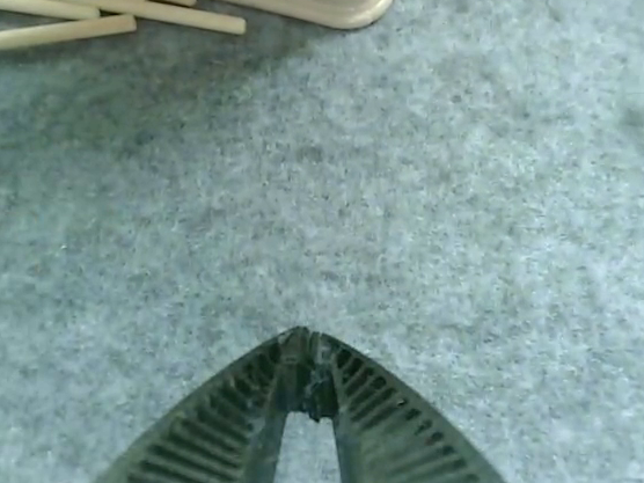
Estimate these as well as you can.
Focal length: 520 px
- What distance is the point at (626, 253) from the camera at? Roughly is fine.
- 0.16 m
- Which object, the point at (575, 234) or the point at (199, 28), has more distance to the camera?
- the point at (199, 28)
- The point at (78, 387) — depth? Roughly is fine.
- 0.15 m
- Work out how far the point at (283, 326) is from the camera's viewpoint. Roughly is fine.
- 0.15 m
- Could you check which is nearer to the camera, the point at (292, 333) or the point at (498, 153)?
- the point at (292, 333)
- Could you tell me how far apart the point at (283, 326) and the point at (78, 387) really are? Roughly is fine.
- 0.06 m
